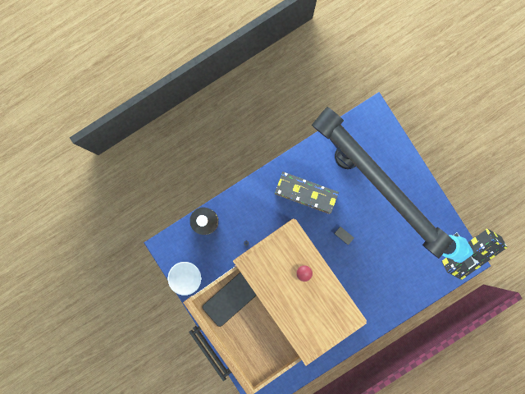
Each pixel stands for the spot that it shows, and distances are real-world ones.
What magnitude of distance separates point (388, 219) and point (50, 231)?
1253 mm

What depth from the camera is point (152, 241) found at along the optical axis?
5421mm

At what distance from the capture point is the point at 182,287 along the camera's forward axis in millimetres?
5412

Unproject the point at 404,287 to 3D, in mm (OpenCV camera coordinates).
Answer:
(407, 259, 5418)

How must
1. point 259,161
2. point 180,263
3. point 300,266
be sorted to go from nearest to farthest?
point 300,266
point 180,263
point 259,161

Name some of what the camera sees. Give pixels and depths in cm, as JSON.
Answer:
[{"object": "block", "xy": [344, 235], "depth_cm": 538.2}, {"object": "ball", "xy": [304, 273], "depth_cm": 495.1}]

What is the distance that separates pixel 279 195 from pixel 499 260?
1028mm

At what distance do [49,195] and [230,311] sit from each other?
120.2 cm

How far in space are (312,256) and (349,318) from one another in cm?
19.1

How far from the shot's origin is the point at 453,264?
203.98 inches

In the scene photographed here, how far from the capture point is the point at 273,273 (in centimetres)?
499.4

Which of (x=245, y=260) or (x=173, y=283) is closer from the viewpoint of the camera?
(x=245, y=260)

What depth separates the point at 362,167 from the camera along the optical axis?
4.892m

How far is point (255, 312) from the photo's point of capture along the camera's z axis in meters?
5.128

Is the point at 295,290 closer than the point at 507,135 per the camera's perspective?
Yes

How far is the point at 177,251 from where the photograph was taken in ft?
17.784

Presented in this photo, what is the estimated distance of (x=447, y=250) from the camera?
197.27 inches

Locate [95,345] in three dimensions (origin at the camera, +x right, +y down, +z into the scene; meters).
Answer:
(-0.538, 0.480, 6.104)
